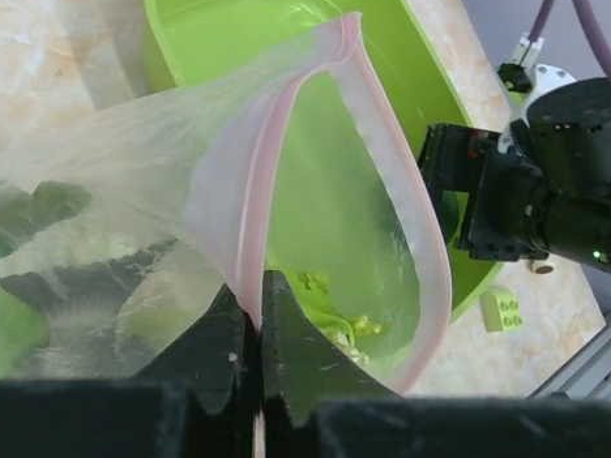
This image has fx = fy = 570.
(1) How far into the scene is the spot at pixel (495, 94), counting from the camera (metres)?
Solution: About 0.742 m from the camera.
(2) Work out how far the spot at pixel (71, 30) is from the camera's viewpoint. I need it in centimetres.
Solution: Around 42.7 cm.
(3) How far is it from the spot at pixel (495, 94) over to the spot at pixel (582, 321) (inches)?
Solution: Looks like 11.9 in.
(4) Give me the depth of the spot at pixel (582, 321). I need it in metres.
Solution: About 0.722 m from the camera.
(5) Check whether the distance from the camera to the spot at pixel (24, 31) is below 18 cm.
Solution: No.
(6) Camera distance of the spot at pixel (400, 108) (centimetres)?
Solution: 58.9 cm from the camera.
